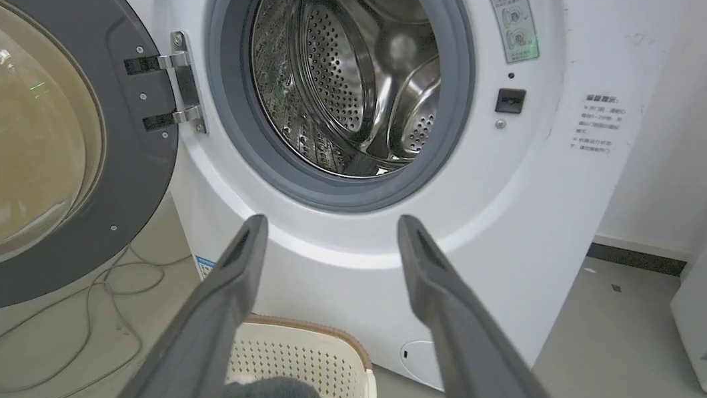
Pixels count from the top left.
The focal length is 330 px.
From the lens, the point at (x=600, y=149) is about 0.284m away.
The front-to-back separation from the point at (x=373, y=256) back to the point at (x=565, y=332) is 0.200m.
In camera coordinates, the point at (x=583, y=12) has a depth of 0.248m.
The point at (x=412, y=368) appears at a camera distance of 0.522m.
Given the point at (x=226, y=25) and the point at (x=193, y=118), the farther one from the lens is the point at (x=193, y=118).
